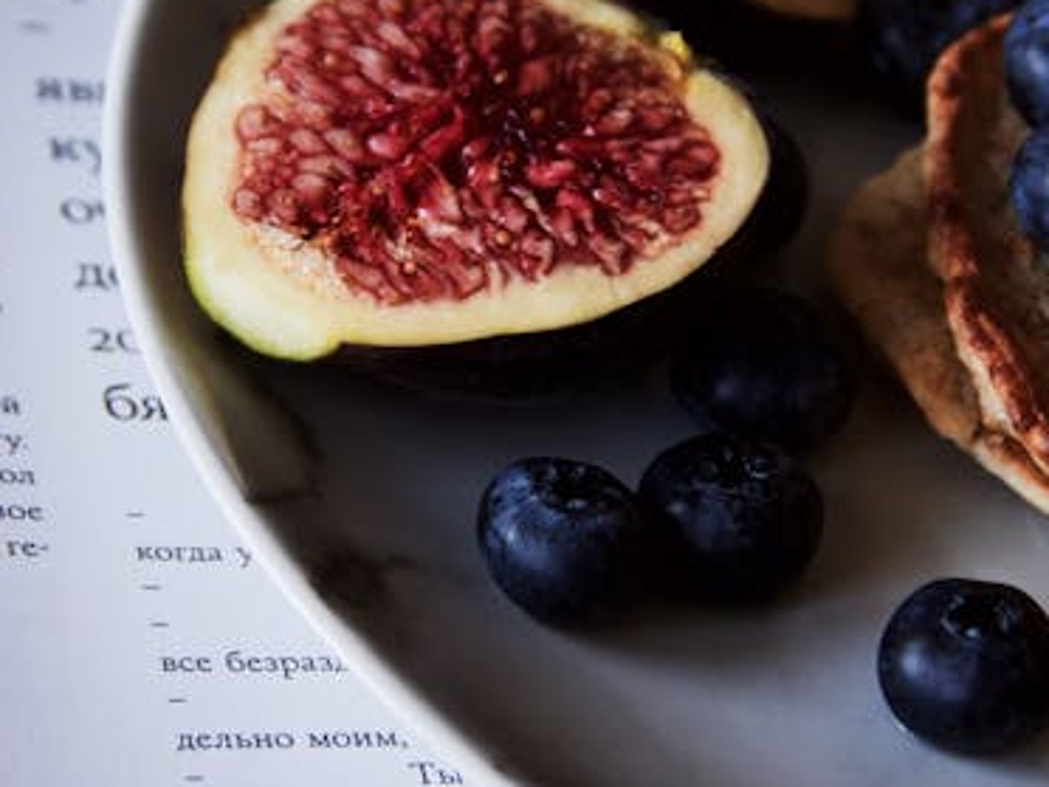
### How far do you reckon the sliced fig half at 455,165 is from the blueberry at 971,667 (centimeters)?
6.1 cm

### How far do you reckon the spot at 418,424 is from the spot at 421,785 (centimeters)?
2.9 cm

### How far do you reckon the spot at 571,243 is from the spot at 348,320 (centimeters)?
2.0 cm

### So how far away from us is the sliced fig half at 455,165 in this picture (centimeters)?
28.9 cm

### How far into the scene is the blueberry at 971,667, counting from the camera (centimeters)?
26.2 cm

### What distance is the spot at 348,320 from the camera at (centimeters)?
27.5 cm

